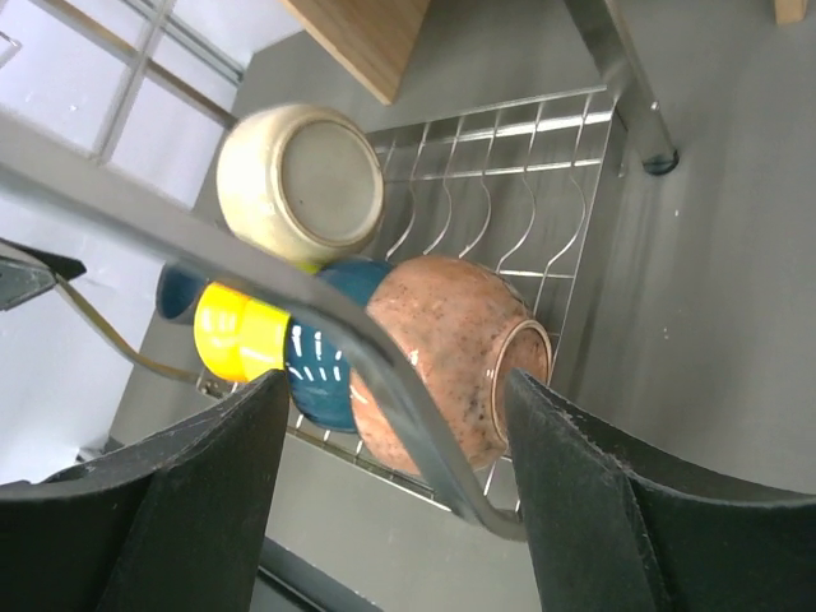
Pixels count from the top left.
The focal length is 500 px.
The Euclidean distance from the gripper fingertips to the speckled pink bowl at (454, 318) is 9.5 centimetres.
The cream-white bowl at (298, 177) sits 27.9 centimetres from the gripper's fingertips.
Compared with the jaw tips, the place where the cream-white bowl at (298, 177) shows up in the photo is higher.
